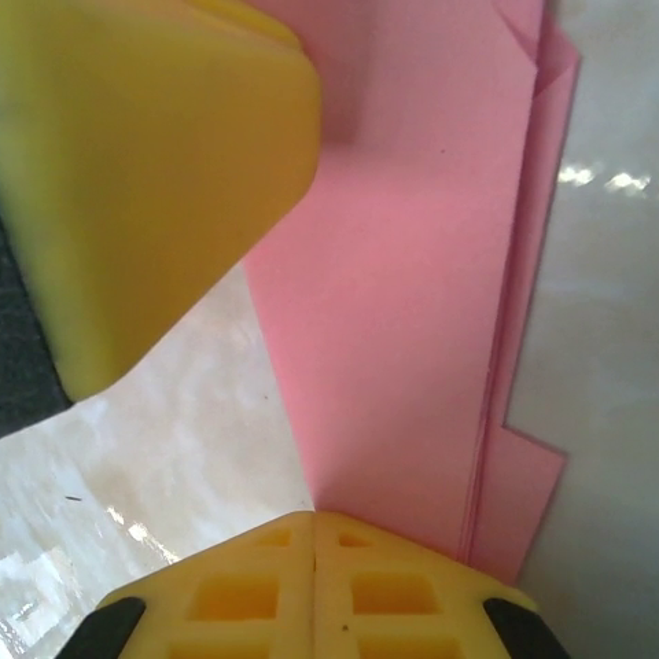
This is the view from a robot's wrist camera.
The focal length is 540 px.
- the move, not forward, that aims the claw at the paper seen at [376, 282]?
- right 1cm; up 5cm
